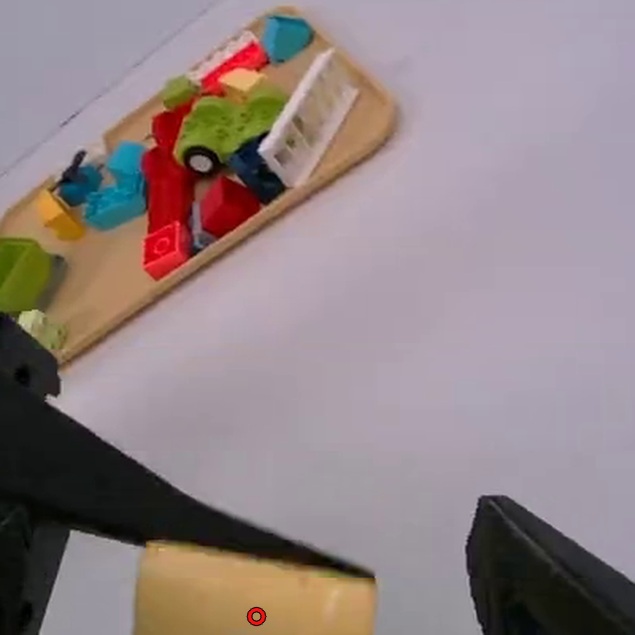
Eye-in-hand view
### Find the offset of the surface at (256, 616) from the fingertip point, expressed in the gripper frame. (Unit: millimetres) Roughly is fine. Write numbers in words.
Right by zero millimetres, then down by two millimetres, then back by thirteen millimetres.

